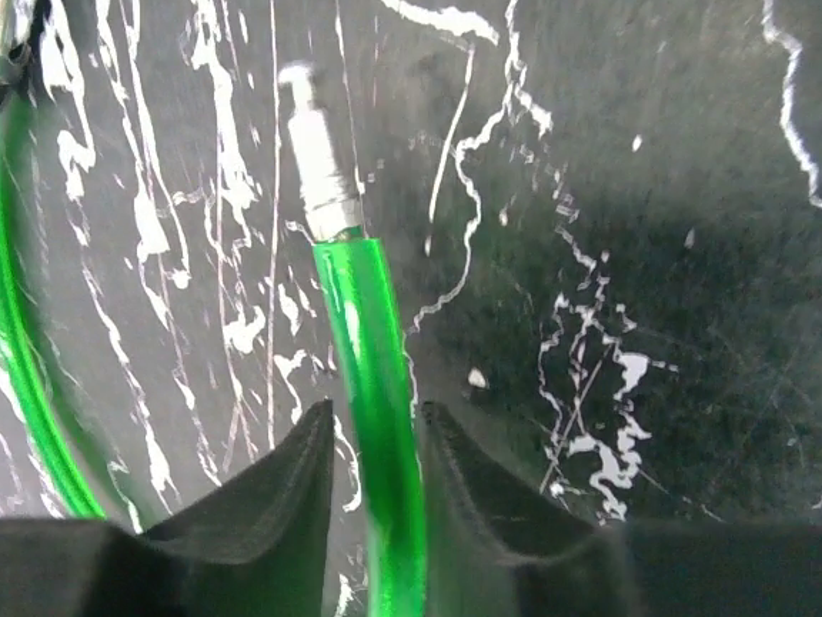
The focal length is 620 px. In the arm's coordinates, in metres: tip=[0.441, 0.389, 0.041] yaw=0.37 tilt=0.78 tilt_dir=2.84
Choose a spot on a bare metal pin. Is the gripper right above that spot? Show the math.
Bare metal pin: at (320, 164)
Going straight down, the gripper lands at: (399, 378)
Offset right in the picture ≈ -0.013 m
Offset up in the picture ≈ 0.055 m
Picture right, in the arm's axes = (cos(yaw), sin(yaw)) = (cos(0.37), sin(0.37)) = (0.932, 0.362)
Picture up, in the arm's axes = (-sin(yaw), cos(yaw)) = (-0.362, 0.932)
Move = offset right × picture right + offset up × picture up = -0.013 × (0.932, 0.362) + 0.055 × (-0.362, 0.932) = (-0.032, 0.047) m
Goal = tip + move = (0.441, 0.389) + (-0.032, 0.047) = (0.409, 0.436) m
Distance to move = √((-0.032)² + 0.047²) = 0.057 m
Lined up (within 0.02 m)? 0.057 ≥ 0.02, so no
